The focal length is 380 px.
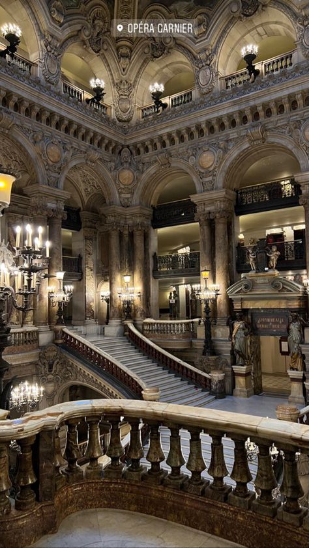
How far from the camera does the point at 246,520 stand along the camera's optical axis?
8.76 feet

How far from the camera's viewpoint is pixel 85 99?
16.5 m

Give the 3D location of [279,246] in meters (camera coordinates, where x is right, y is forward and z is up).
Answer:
(5.08, 15.21, 1.10)

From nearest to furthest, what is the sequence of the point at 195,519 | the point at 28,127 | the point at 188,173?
the point at 195,519, the point at 28,127, the point at 188,173

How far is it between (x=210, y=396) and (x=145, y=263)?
732 centimetres

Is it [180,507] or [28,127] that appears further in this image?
[28,127]

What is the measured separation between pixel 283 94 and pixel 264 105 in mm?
785

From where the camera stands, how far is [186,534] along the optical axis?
2783 millimetres

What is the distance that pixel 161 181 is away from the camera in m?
18.3

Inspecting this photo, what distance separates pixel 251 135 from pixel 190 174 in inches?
121

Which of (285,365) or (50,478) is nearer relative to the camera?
(50,478)

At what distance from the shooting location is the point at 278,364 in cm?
2028

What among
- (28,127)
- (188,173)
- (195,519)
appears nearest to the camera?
(195,519)

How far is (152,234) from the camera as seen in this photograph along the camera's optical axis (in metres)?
19.0

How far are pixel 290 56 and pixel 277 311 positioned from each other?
9.79 metres

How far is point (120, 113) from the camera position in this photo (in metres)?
18.0

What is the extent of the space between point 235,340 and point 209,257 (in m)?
3.74

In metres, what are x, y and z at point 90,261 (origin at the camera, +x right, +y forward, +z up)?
(-3.41, 19.92, 0.64)

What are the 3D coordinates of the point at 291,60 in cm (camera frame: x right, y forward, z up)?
(524, 1434, 818)

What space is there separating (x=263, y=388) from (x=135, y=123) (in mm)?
13408

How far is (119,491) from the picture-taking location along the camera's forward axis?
3166mm

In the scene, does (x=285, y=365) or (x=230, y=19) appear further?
(x=285, y=365)

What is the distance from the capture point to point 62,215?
1510 centimetres
